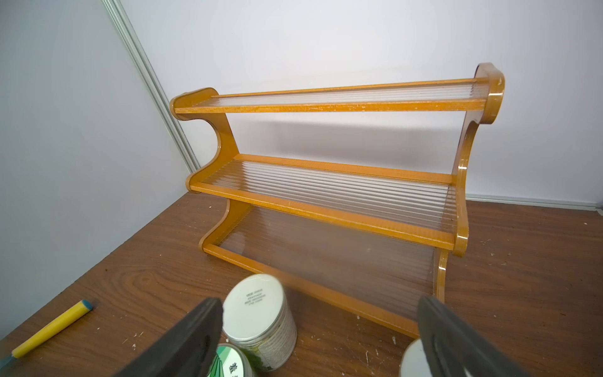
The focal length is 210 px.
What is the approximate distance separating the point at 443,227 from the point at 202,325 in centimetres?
26.9

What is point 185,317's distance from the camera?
0.08 metres

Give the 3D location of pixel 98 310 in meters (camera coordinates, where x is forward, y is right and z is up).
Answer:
(0.432, -0.438, -0.231)

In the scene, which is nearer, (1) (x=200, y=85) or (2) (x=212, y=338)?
(2) (x=212, y=338)

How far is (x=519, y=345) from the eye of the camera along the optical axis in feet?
0.94

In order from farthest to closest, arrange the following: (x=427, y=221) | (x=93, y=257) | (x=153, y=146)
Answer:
(x=153, y=146)
(x=93, y=257)
(x=427, y=221)

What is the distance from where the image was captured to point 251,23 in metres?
0.49

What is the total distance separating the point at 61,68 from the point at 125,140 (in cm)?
18.9

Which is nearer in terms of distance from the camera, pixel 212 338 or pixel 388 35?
pixel 212 338

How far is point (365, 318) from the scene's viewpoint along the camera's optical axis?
0.33 metres

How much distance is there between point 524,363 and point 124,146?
97.4 cm

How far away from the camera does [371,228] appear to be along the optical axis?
0.906ft

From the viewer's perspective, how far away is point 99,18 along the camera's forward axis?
55.9cm

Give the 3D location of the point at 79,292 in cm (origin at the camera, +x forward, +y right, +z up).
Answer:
(48.0, -52.9, -21.8)

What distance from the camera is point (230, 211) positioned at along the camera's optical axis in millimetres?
545

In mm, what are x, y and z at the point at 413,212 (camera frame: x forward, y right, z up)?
(290, 141, -29)

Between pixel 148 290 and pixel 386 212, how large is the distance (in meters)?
0.51

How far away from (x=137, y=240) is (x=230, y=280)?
36.0cm

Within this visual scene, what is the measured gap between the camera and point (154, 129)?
0.71 m

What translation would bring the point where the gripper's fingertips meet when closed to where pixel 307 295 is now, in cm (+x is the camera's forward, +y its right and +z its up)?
(29.0, -0.6, -12.8)

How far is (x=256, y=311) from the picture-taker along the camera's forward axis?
28.1cm

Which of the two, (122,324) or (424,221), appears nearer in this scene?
(424,221)

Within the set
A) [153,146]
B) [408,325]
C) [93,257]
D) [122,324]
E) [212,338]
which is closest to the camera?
[212,338]

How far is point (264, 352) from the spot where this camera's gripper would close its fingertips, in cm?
23.4

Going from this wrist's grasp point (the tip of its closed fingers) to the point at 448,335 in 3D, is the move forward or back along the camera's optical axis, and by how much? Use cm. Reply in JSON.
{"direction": "back", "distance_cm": 2.2}

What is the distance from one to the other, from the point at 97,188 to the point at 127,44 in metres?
0.40

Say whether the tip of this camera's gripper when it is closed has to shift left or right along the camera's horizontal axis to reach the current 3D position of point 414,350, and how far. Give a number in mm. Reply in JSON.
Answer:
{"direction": "right", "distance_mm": 106}
